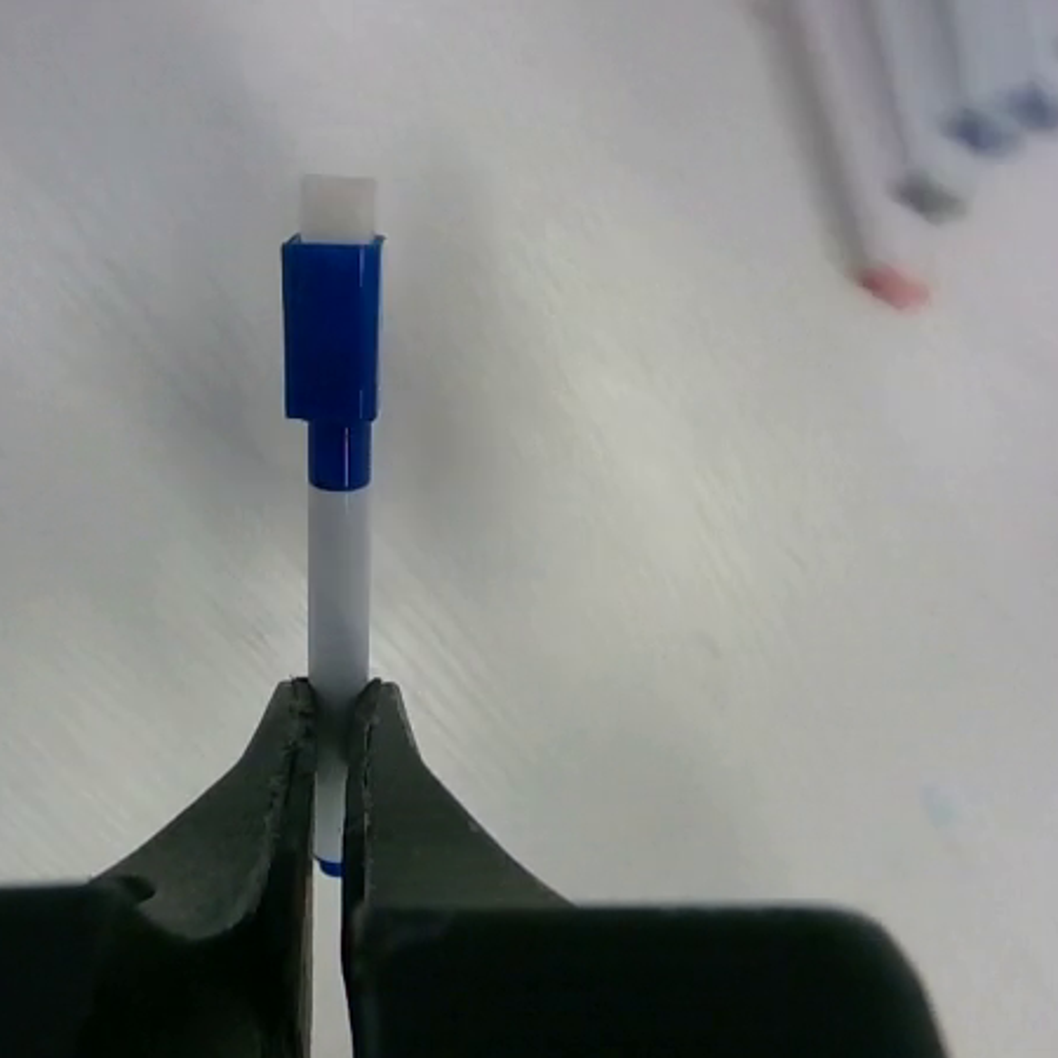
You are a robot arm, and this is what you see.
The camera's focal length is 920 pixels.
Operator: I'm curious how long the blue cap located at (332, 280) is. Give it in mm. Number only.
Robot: 31
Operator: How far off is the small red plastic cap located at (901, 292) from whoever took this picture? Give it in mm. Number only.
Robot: 183
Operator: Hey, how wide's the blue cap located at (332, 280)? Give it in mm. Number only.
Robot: 12
